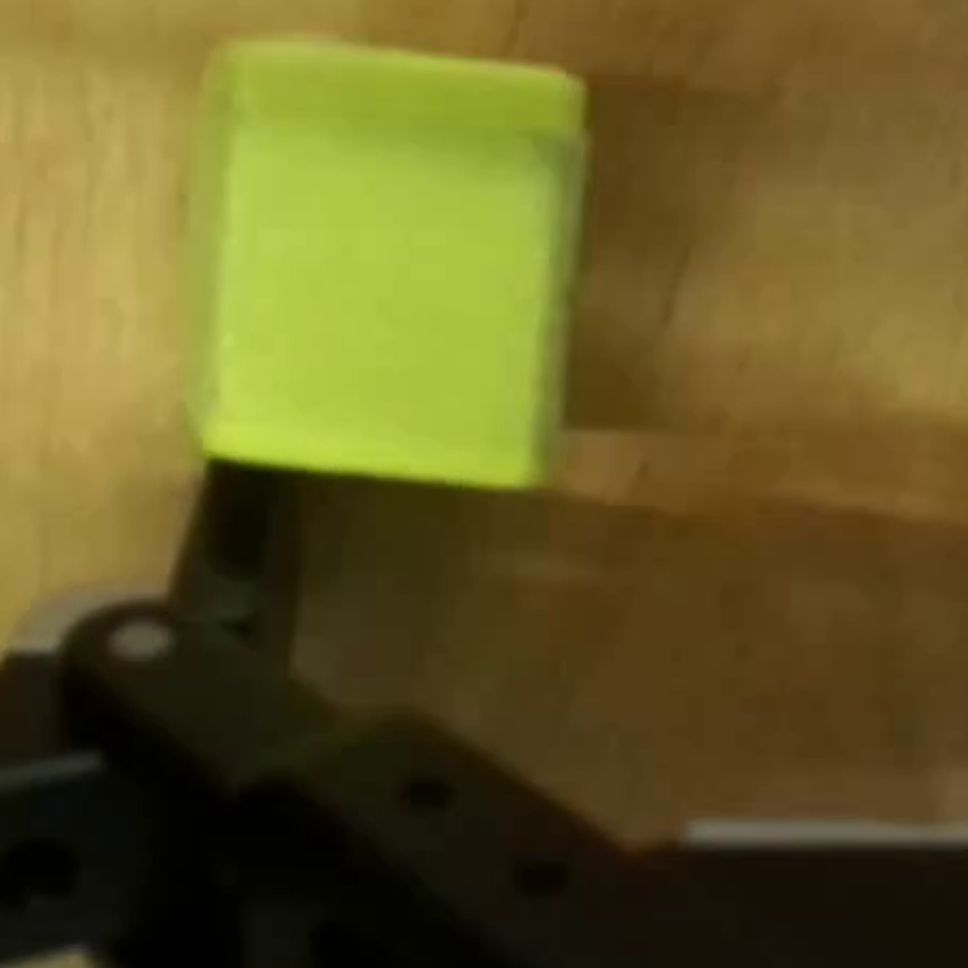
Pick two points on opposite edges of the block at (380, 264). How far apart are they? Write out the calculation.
True size ≈ 3.4 cm
Edges: (359, 475), (402, 52)
Size in pixels = √((402 - 359)² + (475 - 52)²) = 425 px
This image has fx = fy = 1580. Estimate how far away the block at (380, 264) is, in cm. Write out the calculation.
Distance = focal length × true size / size in pixels = 1580 × 3.4 / 425 = 12.6 cm
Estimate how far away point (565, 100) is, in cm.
12.6
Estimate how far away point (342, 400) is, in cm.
12.7
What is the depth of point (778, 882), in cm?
9.1
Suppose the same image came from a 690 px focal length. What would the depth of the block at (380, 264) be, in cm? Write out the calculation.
Distance = focal length × true size / size in pixels = 690 × 3.4 / 425 = 5.5 cm
